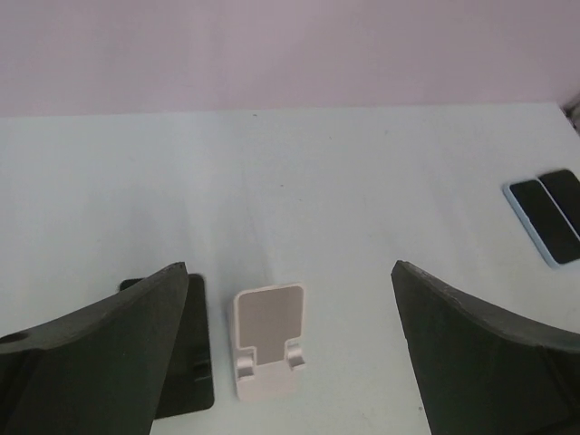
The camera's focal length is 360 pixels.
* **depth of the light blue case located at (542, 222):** 55.5 centimetres
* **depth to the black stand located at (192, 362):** 31.5 centimetres
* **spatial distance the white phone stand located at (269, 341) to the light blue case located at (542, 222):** 48.5 centimetres
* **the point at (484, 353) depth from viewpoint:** 7.9 centimetres
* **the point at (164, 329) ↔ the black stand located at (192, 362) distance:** 21.5 centimetres
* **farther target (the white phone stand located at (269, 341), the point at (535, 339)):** the white phone stand located at (269, 341)
